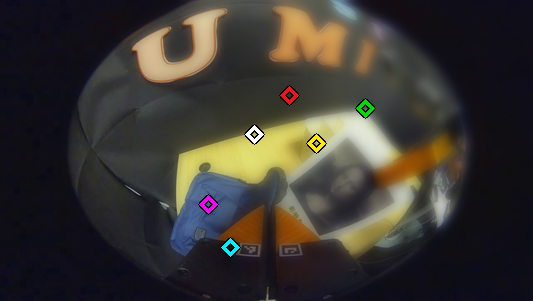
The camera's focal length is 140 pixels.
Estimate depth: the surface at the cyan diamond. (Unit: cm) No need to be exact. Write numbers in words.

six centimetres

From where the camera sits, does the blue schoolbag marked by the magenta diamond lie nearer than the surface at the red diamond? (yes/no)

yes

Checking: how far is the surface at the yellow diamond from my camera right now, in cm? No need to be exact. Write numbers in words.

forty centimetres

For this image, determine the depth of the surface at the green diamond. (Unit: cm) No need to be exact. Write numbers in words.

sixty-nine centimetres

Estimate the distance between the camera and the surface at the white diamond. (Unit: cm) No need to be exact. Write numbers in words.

sixty-nine centimetres

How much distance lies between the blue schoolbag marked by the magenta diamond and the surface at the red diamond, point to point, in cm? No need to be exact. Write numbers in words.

fifty-eight centimetres

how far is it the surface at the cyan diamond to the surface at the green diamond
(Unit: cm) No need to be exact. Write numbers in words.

one hundred four centimetres

